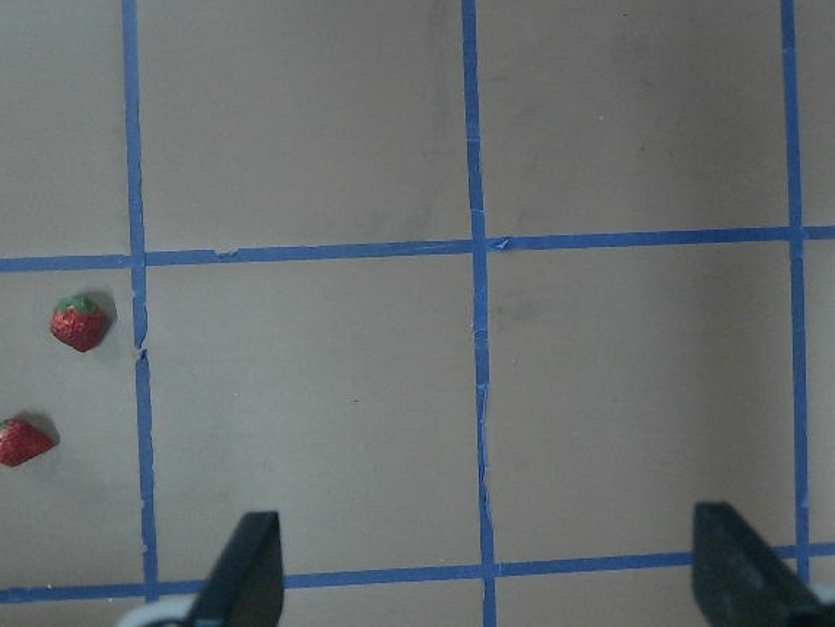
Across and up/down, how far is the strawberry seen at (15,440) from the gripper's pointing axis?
Left: 11.6 in, down: 3.2 in.
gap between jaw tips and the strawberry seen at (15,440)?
16.5 in.
